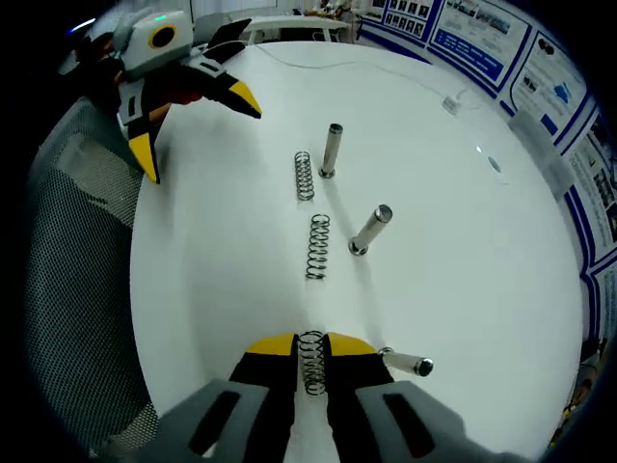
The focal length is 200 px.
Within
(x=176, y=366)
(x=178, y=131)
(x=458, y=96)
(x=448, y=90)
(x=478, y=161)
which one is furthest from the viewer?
(x=448, y=90)

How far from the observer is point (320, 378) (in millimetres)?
126

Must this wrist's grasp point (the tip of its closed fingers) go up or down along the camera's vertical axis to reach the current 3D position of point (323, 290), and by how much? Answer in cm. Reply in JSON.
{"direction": "up", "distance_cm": 2.1}

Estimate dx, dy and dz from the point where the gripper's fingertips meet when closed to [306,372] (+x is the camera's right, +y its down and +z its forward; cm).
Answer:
(-0.8, 3.8, 0.2)

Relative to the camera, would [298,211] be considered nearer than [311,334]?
No

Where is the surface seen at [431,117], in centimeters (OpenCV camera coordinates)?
(23.0, -23.4, 29.1)

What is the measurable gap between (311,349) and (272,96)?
33.5cm

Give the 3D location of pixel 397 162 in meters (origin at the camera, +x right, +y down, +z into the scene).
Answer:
(0.104, -0.092, 0.220)

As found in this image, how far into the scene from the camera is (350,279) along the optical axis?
0.524 feet

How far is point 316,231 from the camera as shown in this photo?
173mm

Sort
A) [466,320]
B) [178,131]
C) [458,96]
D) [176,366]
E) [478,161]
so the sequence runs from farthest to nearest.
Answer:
[458,96]
[478,161]
[178,131]
[466,320]
[176,366]

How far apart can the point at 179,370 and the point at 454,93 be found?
0.90 meters

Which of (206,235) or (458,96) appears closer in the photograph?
(206,235)

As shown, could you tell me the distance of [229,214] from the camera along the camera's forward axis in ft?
0.57

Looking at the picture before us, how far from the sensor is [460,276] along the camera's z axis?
168 millimetres

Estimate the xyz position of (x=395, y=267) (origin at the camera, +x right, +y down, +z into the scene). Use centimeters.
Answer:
(7.3, 2.6, 16.7)

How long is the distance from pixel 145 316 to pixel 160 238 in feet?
0.25

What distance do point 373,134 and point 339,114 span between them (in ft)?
0.19

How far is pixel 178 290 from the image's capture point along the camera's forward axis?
0.465ft

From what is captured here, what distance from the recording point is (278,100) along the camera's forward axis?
0.838 ft

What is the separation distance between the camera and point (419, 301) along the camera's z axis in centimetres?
15.6

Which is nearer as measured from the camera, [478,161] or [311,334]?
[311,334]

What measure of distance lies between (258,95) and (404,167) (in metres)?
0.25

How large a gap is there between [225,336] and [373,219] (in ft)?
0.45

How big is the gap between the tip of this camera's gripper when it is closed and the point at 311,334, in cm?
1.6

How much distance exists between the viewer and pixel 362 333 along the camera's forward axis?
143mm

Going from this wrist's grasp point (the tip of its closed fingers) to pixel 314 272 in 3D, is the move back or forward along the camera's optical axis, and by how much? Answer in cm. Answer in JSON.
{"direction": "forward", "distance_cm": 3.4}
